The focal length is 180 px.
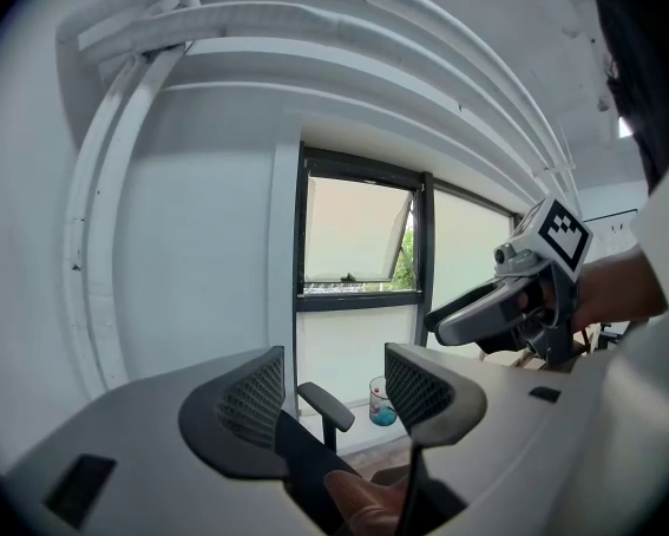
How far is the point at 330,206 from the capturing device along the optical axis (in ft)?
3.753

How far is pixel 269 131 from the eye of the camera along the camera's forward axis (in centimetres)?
60.2

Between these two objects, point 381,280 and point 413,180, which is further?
point 381,280

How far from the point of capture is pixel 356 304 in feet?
3.495

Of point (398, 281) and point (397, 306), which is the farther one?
point (398, 281)

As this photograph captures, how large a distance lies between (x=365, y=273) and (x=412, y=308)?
45.2cm

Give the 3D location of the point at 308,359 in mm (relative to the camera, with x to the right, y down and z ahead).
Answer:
(-164, 577, 1051)

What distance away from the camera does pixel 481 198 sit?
1.372 m

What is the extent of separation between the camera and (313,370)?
1.065 m

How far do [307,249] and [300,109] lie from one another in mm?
825

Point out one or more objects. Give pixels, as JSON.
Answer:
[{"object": "brown cloth", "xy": [367, 511]}]

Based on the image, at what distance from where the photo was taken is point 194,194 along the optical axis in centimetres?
54.7

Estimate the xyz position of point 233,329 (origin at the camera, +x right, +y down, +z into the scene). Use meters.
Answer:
(-0.391, 0.241, 0.619)

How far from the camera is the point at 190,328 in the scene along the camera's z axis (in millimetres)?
570

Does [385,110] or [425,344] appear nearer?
[385,110]

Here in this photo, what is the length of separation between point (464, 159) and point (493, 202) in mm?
976

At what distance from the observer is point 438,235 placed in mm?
1276

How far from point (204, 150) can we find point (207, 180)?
5.38 inches
